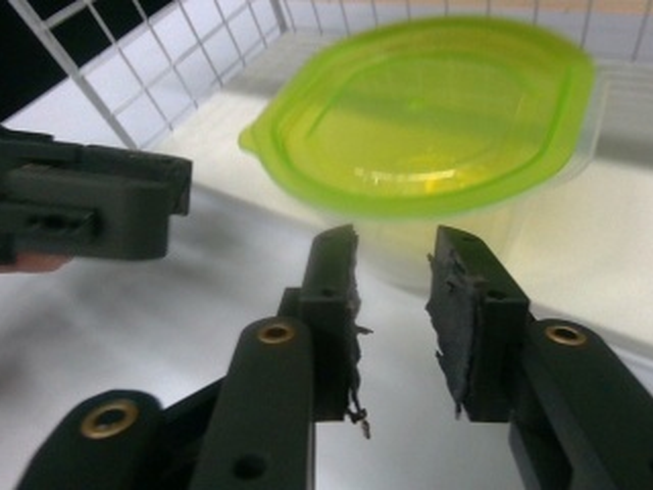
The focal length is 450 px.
**Question:** I wonder if pixel (x=651, y=323) is further away from the camera than pixel (x=166, y=131). Return a boolean.
**Answer:** False

**Question:** Give the depth of pixel (x=598, y=290) relative to the camera. (Unit: meters)
**Answer:** 0.15 meters

**Question:** 0.083 meters — is pixel (x=447, y=458) closer than that to the camera? Return a boolean.
**Answer:** False

**Question:** By what amount is pixel (x=9, y=337) deeper than pixel (x=629, y=203)? (Unit: meters)
**Answer:** 0.07 meters

**Question:** What is the depth value of pixel (x=307, y=309)? (Unit: meters)
**Answer:** 0.08 meters

